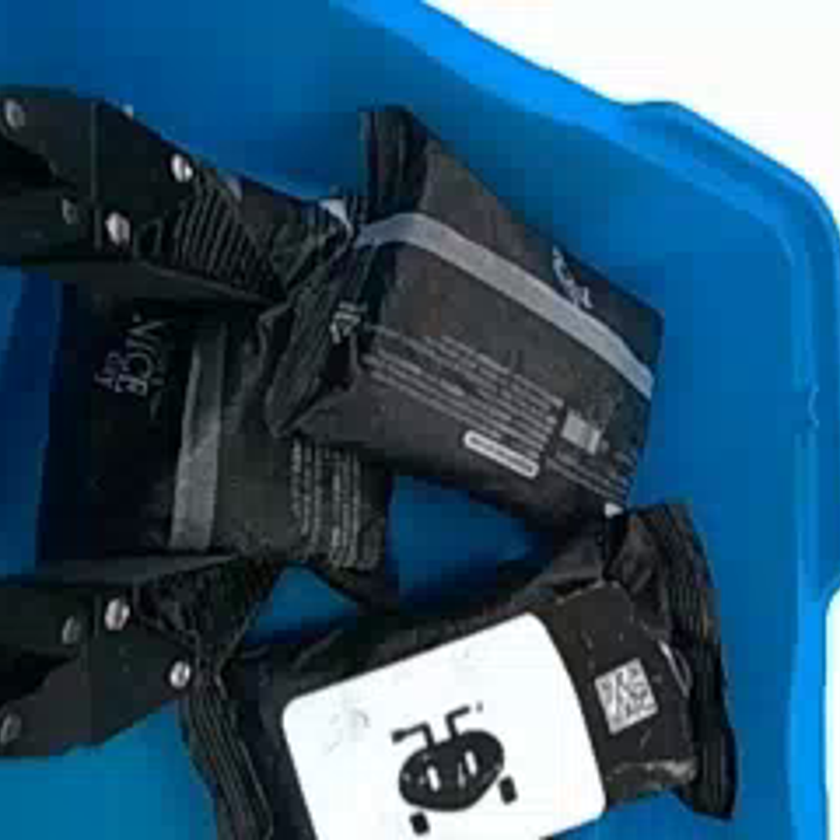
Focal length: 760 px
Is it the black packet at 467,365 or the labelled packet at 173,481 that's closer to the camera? the labelled packet
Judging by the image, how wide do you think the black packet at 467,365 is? 6.6 cm
